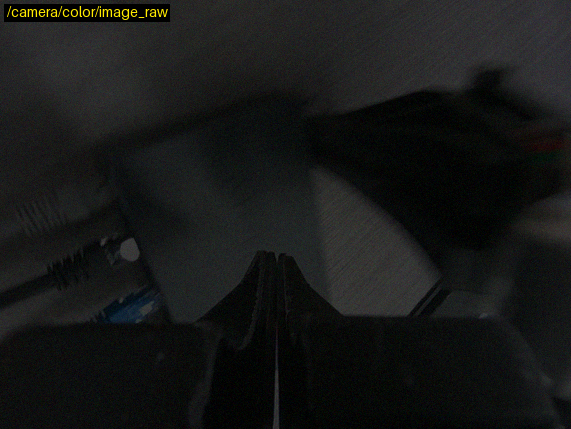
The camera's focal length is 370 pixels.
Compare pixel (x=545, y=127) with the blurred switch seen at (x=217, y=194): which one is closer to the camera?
pixel (x=545, y=127)
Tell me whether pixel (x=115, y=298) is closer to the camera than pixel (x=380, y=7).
yes
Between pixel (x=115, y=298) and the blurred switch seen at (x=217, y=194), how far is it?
approx. 73 mm
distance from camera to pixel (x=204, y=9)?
approx. 168 mm
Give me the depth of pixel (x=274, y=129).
approx. 180 mm
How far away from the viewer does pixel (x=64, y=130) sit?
approx. 147 mm
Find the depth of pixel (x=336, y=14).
approx. 217 mm
